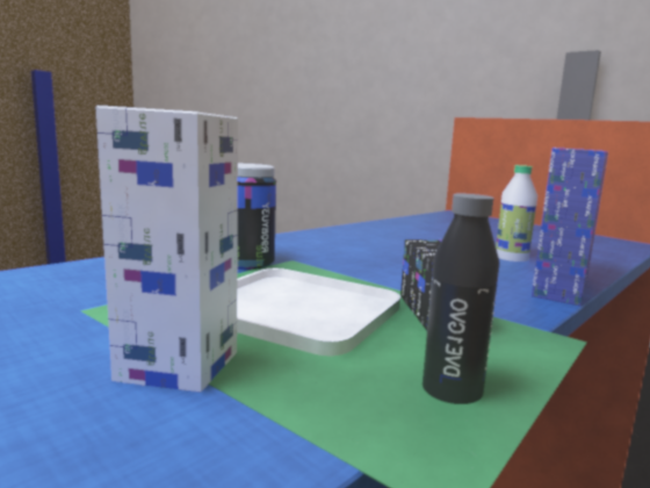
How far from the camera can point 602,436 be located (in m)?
1.14

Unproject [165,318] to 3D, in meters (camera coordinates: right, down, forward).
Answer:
(-0.116, 0.055, 0.354)

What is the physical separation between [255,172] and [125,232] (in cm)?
32.3

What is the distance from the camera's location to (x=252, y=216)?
66.1 centimetres

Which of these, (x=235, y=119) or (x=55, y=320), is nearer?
(x=235, y=119)

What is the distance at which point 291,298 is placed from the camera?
56.3 cm

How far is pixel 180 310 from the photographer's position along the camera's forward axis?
350 millimetres

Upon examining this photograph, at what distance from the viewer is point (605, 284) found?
67.7 centimetres

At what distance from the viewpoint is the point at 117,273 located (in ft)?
1.16

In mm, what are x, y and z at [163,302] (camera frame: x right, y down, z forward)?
(-117, 43, 352)

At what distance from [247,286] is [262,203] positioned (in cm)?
12.8

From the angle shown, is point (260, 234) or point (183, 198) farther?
point (260, 234)

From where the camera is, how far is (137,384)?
0.37m

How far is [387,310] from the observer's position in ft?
1.66

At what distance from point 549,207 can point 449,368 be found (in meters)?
0.34

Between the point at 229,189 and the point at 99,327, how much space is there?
0.703 feet

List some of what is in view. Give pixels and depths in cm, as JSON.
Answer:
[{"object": "bottle", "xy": [517, 216], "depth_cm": 78.0}, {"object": "box", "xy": [170, 243], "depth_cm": 34.0}, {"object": "jar", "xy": [255, 216], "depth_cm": 66.3}, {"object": "tray", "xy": [310, 310], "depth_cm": 52.4}]

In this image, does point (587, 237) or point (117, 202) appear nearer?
point (117, 202)
